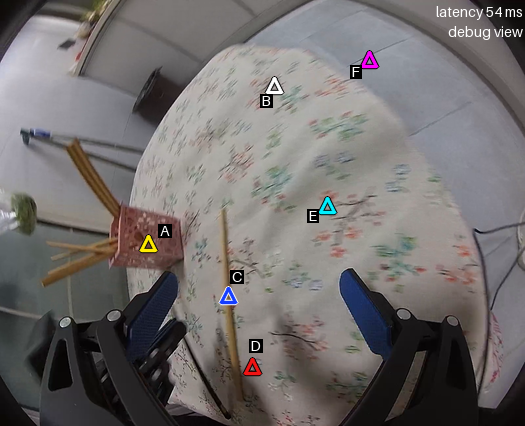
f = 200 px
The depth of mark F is 40.6 centimeters.
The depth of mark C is 20.9 centimeters.
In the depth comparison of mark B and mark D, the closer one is mark D.
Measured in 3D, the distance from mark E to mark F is 60.2 centimeters.
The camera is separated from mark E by 15.9 centimeters.
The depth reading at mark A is 24.4 centimeters.
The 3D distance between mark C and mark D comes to 8.7 centimeters.
